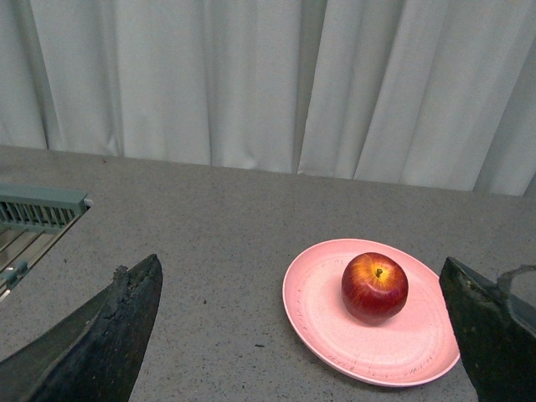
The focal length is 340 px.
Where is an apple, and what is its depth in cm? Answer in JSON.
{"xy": [374, 287], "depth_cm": 38.1}
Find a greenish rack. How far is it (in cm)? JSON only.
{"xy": [33, 213], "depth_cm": 65.1}
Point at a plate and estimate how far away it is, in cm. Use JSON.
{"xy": [319, 322], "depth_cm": 41.3}
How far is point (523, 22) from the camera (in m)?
0.56
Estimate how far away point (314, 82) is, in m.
0.63
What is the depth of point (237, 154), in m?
0.75
